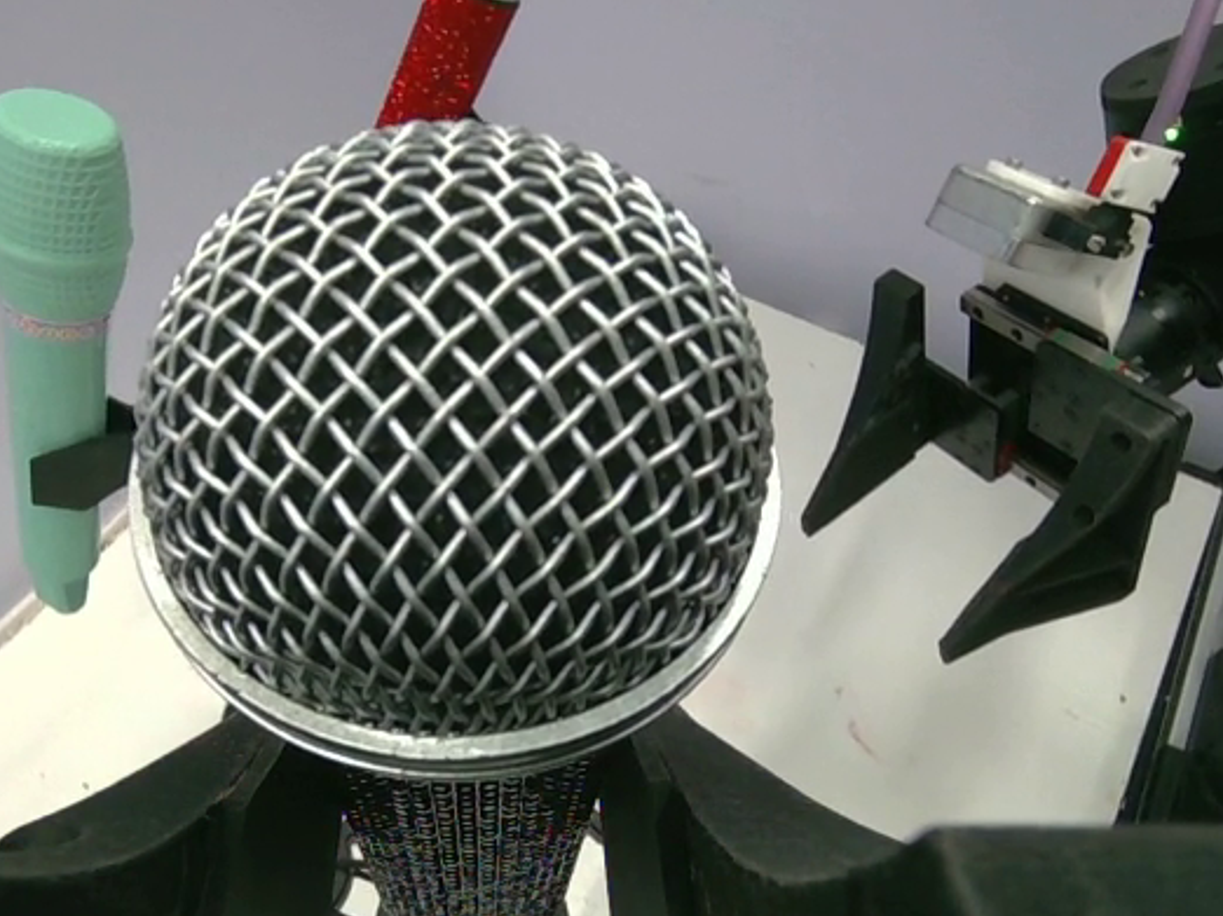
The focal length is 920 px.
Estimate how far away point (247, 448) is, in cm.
7.2
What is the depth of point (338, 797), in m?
0.13
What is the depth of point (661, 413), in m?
0.07
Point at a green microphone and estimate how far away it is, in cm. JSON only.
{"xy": [55, 186], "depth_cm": 26.7}
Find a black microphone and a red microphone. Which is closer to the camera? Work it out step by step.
Black microphone: at (455, 509), depth ≈ 6.9 cm
Red microphone: at (467, 17), depth ≈ 39.6 cm
Depths: 6.9 < 39.6
Answer: black microphone
